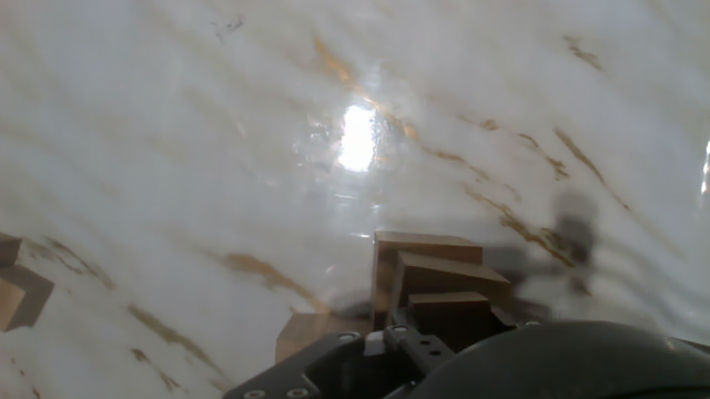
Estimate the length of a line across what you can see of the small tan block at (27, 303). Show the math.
True size ≈ 3.7 cm
Edges: (27, 268), (27, 325)
Size in pixels = 325 − 268 = 57 px
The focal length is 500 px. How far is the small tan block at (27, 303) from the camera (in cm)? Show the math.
Depth = focal length × true size ÷ size in pixels = 500 × 3.7 ÷ 57 = 32.5 cm
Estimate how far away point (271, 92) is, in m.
0.337
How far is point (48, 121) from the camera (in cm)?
33.9
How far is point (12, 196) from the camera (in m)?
0.340
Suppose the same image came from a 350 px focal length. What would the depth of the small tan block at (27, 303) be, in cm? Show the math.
Depth = focal length × true size ÷ size in pixels = 350 × 3.7 ÷ 57 = 22.7 cm
